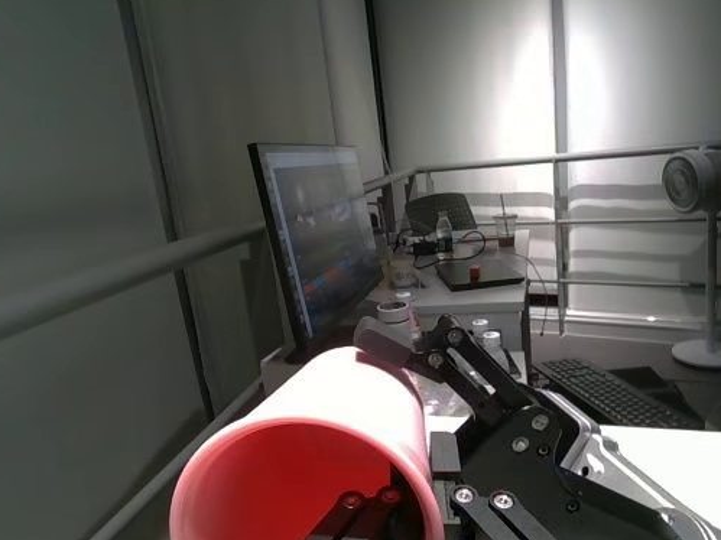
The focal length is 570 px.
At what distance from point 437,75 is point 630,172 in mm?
1109

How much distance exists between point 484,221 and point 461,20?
3.376 feet

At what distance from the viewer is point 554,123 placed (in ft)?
9.21

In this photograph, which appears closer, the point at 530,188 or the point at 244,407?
the point at 244,407

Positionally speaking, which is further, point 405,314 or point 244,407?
point 244,407

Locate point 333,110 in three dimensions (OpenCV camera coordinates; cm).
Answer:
(-11.3, -67.5, 243.2)

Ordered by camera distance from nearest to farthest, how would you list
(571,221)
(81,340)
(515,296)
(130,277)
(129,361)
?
1. (130,277)
2. (81,340)
3. (129,361)
4. (515,296)
5. (571,221)

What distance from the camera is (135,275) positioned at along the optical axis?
0.84 meters

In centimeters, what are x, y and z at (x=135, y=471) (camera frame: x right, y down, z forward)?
(-44.2, 39.6, 111.9)

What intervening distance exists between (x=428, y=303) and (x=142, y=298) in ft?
2.19

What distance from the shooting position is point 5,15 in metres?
0.92

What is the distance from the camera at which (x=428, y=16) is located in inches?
115.86

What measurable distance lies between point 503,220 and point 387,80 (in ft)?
3.40

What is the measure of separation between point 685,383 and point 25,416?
7.891 feet

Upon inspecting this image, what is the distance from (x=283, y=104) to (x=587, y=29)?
162.0cm

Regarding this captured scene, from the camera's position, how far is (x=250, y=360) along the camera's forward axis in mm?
1578

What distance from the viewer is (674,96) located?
2564 millimetres

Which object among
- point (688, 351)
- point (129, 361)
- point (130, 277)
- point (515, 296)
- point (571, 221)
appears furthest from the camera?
point (571, 221)

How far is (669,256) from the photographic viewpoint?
2749mm

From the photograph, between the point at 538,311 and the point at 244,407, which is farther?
the point at 538,311

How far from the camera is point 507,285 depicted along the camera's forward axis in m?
1.55

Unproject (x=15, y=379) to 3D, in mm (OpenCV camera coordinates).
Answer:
(-526, 167, 883)

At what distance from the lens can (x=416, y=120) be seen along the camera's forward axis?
311.5cm
